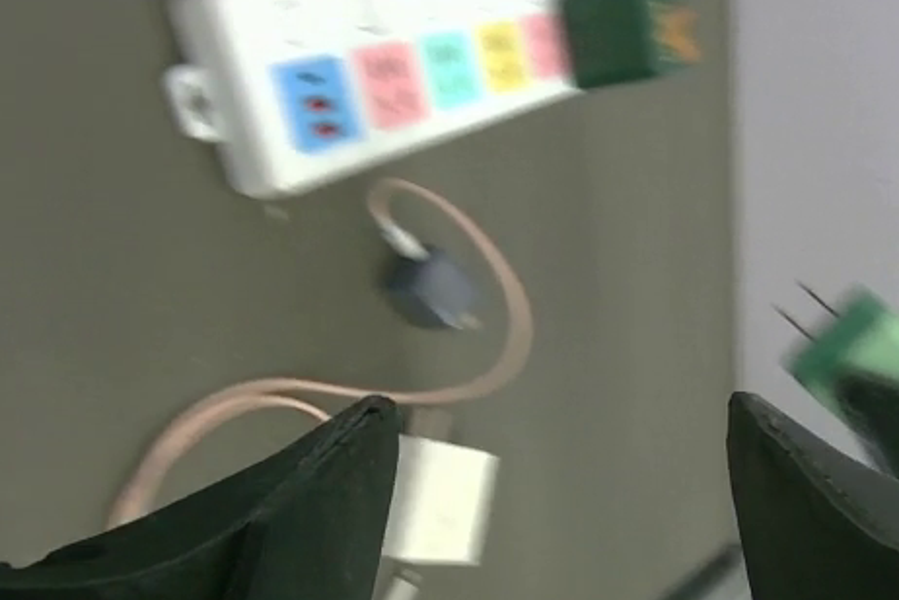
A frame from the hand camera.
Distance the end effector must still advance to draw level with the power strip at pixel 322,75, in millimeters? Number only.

189

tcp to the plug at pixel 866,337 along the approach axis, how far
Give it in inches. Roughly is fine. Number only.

3

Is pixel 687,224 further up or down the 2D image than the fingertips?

up

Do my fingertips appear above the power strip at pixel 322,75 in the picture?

no

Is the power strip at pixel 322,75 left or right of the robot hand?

left

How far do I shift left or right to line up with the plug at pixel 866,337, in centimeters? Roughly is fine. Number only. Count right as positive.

11

